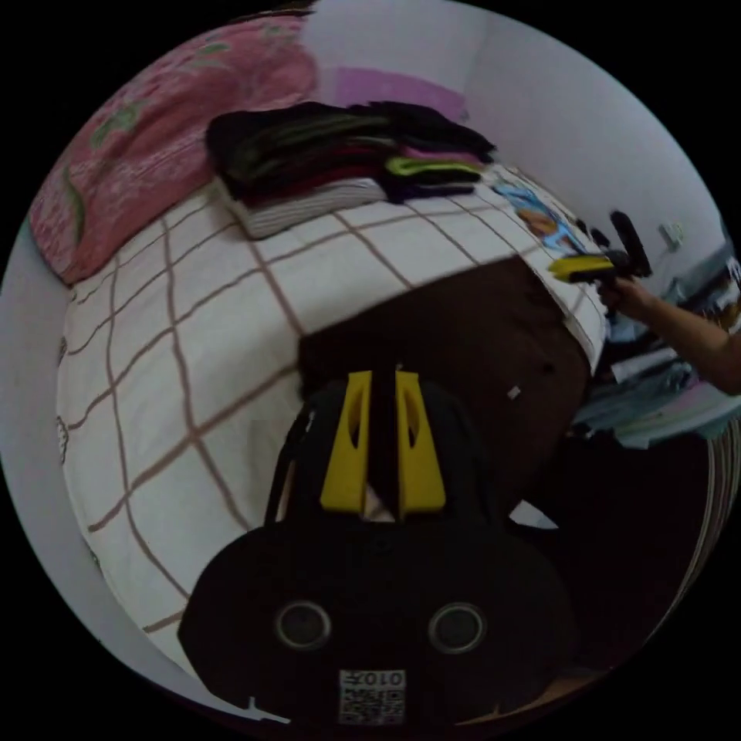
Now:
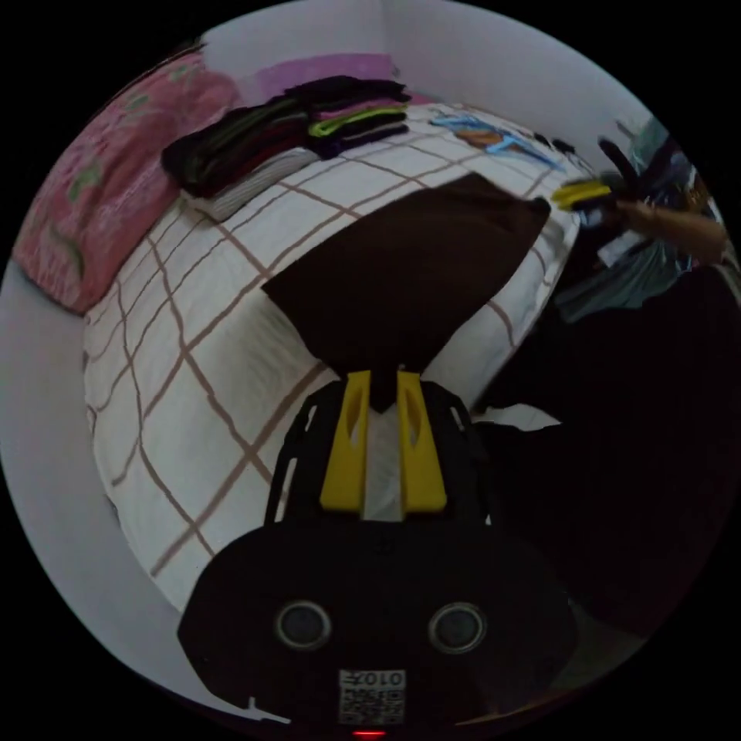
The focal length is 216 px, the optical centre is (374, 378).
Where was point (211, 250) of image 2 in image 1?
[238, 280]
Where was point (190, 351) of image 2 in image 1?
[198, 431]
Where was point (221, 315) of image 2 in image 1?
[246, 395]
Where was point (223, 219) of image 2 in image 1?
[258, 238]
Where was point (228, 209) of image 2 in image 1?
[268, 228]
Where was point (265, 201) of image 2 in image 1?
[318, 235]
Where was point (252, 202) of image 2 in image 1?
[299, 229]
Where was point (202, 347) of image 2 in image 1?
[216, 433]
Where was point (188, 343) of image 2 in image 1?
[196, 417]
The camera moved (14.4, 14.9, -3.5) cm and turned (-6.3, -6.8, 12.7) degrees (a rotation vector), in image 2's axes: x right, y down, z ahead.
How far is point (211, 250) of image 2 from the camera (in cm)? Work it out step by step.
Same point in image 1: (238, 280)
Lens distortion: too large to triangulate
Estimated depth: about 39.6 cm
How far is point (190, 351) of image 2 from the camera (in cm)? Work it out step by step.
Same point in image 1: (198, 431)
Lens distortion: too large to triangulate
Estimated depth: about 32.0 cm
